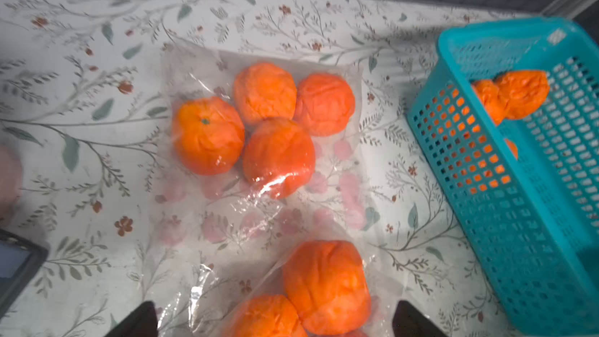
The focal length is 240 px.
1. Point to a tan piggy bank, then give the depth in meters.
not found
